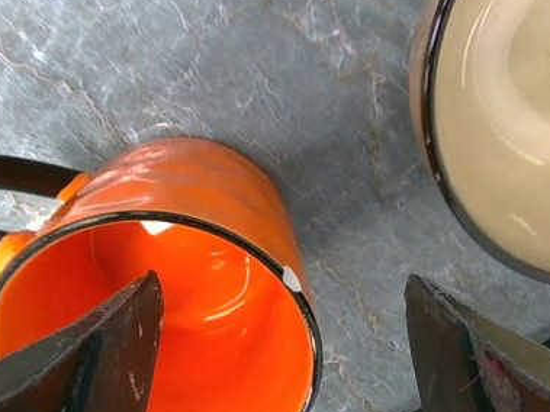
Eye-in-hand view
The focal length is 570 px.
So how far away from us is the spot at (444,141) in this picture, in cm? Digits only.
15.8

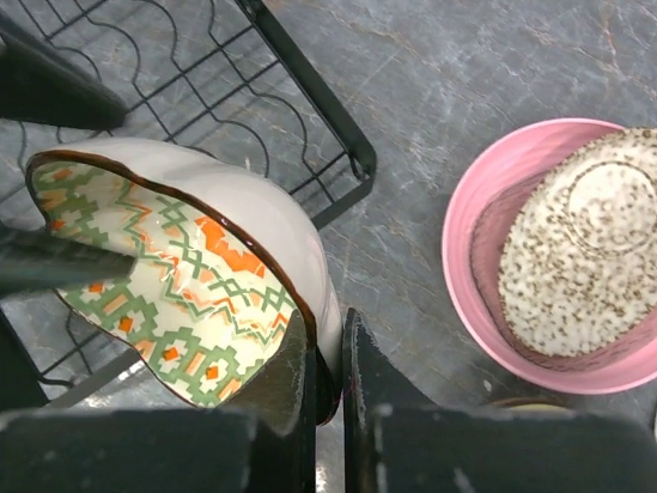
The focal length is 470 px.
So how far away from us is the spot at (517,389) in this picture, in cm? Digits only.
34.4

